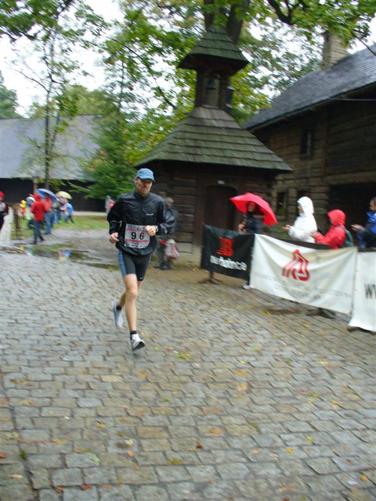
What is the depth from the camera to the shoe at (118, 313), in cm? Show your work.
Opposite edges: (115, 301), (120, 328)
Real span parallel to the image plane: about 28.6 cm
Span in the image = sqrt((120 - 115)^2 + (328 - 301)^2) = 27 px
Focal length: about 540 px
Distance from the camera = focal length * real span / span in the image = 540 * 28.6 / 27 = 572.0 cm
